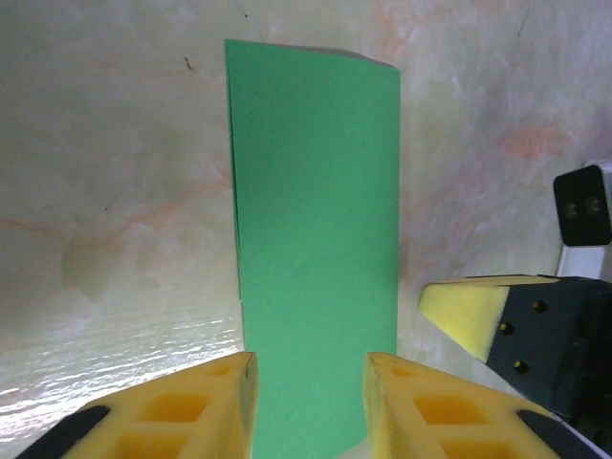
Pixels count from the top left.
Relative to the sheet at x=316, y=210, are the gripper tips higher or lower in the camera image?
lower
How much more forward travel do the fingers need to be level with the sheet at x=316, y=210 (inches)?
3
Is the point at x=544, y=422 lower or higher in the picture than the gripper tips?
lower
